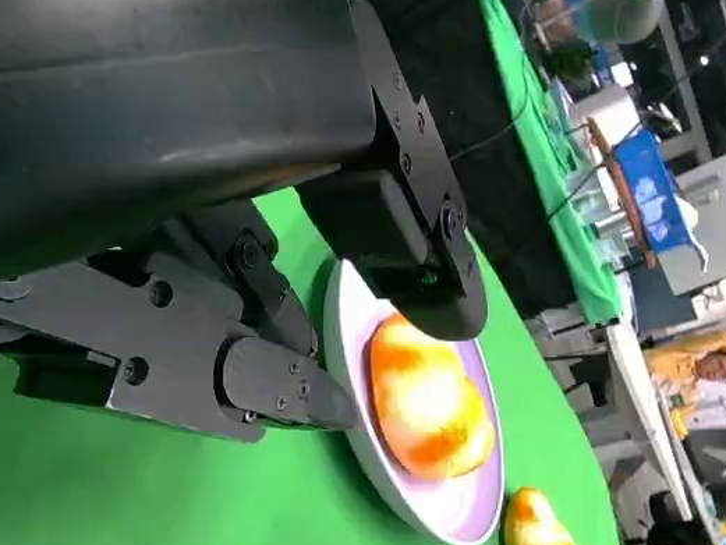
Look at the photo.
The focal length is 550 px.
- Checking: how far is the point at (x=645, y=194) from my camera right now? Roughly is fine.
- 1037 mm
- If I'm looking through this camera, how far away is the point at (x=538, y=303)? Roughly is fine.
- 1080 mm
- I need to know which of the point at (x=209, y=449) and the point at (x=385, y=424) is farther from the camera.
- The point at (x=385, y=424)
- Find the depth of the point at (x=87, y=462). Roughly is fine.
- 156 mm
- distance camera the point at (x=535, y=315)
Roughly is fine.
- 1099 mm
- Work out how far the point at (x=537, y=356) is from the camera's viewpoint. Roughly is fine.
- 691 mm
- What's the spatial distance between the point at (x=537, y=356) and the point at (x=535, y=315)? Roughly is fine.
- 428 mm
